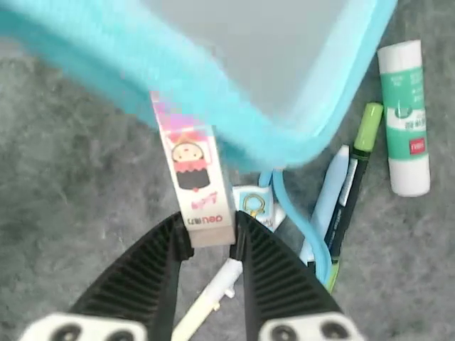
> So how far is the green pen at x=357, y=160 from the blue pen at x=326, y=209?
~1.3in
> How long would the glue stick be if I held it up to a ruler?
~3.3in
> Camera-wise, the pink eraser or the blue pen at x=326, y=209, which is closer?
the pink eraser
